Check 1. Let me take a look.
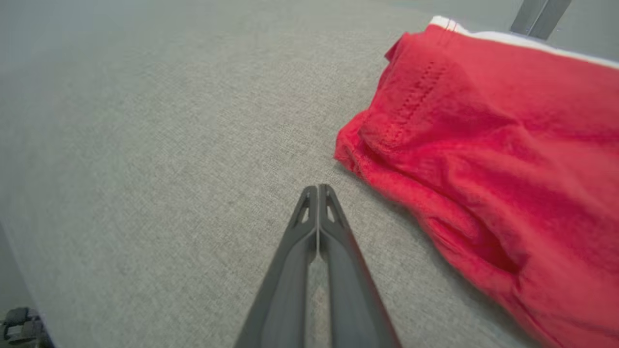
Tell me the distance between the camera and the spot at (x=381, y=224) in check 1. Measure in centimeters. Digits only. 12.4
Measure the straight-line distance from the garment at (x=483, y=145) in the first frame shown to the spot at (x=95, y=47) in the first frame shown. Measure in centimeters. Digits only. 43.2
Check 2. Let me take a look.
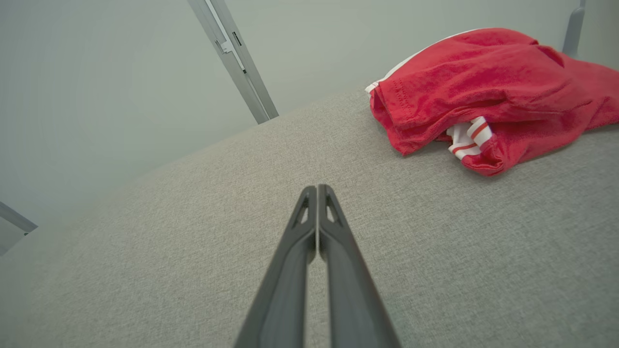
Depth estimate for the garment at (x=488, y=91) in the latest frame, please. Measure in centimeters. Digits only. 17.6
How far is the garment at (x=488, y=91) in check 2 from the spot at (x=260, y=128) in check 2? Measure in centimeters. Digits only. 34.0
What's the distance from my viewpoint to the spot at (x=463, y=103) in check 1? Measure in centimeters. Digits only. 9.8
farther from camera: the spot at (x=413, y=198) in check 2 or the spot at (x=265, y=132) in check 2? spot at (x=265, y=132) in check 2
